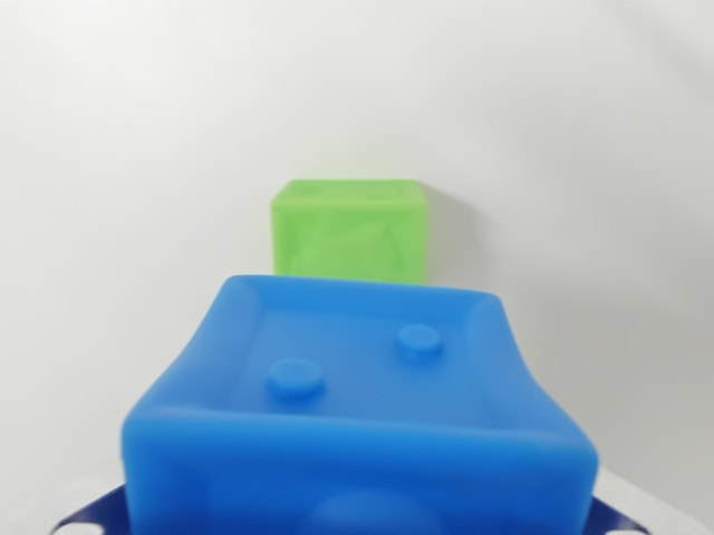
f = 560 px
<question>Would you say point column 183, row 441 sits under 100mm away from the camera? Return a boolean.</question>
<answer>True</answer>
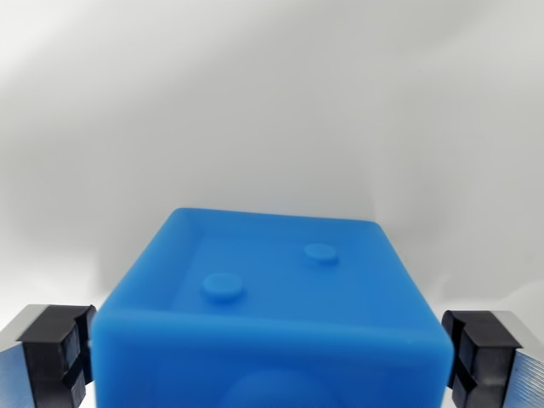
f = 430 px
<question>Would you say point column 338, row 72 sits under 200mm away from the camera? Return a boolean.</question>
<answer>True</answer>
